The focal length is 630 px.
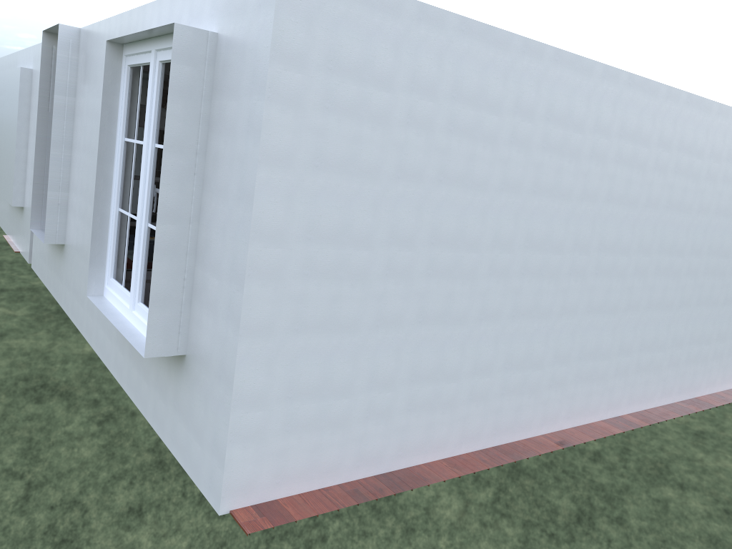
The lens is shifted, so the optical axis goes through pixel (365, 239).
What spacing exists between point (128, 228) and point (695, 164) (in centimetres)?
502

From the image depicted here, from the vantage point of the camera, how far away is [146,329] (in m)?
4.22

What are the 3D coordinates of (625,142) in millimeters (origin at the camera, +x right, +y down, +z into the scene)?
(2112, -786, 5158)

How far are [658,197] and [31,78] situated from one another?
833 centimetres

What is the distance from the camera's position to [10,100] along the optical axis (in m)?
9.64

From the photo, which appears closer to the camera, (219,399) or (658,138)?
(219,399)

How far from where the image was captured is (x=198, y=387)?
3.83 meters

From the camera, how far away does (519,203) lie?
4534 millimetres

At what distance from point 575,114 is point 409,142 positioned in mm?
1603

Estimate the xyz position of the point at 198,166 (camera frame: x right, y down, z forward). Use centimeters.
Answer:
(-101, -44, 382)

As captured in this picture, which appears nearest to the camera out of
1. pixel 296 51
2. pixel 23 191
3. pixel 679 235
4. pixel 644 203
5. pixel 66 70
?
pixel 296 51

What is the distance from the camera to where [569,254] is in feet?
16.4

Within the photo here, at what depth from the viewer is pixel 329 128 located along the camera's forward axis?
11.5 feet

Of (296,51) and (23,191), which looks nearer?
(296,51)

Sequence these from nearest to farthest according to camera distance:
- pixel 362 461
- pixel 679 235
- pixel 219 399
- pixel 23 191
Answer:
pixel 219 399 → pixel 362 461 → pixel 679 235 → pixel 23 191

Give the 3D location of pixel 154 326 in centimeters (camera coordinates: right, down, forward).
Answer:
(-129, 53, 384)

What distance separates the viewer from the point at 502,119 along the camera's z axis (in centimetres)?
428

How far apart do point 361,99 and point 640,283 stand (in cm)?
348

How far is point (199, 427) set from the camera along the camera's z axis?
3.79 metres

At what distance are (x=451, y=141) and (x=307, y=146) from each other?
1062 mm

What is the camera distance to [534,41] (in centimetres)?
432

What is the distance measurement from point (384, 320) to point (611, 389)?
113 inches
